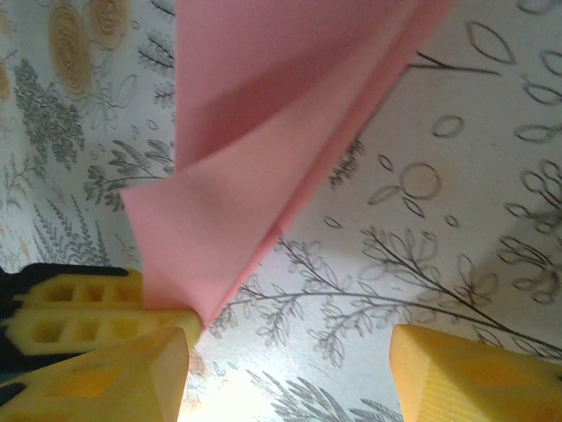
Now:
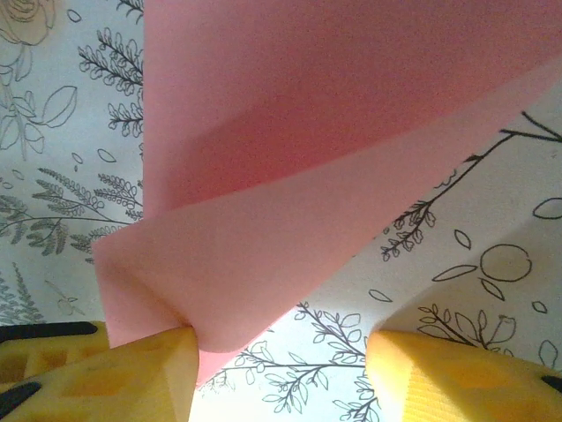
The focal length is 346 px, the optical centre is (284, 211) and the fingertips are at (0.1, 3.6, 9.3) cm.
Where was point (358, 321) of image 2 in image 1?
[319, 248]
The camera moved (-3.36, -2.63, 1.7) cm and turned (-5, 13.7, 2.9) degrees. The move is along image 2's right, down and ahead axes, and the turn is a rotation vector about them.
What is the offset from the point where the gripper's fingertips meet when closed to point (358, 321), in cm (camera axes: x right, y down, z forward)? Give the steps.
In image 1: (319, 248)
Lens distortion: small
With the camera's turn undone = (319, 248) rotated by (5, -13.7, -2.9) degrees = (237, 218)
Disparity in x = 237 - 358 = -121 px
Pixels from centre = 237 - 284 = -47 px
Depth = (focal length * move right - pixels from centre * move ahead) / disparity = (346 * (-3.36) - (-47) * 1.7) / (-121) = (-1162.56 - (-79.9)) / (-121) = -1082.66 / (-121) = 8.9 cm
Right of the camera = (x - centre x) * depth / focal length = (358 - 284) * 8.9 / 346 = 1.9 cm
Down from the camera = (y - centre y) * depth / focal length = (321 - 211) * 8.9 / 346 = 2.8 cm
From the fingertips = (right, down, depth) - fingertips = (1.9, 2.8, 8.9) - (0.1, 3.6, 9.3) = (1.8, -0.8, -0.4) cm
If I closed now, would that point be between the fingertips? yes
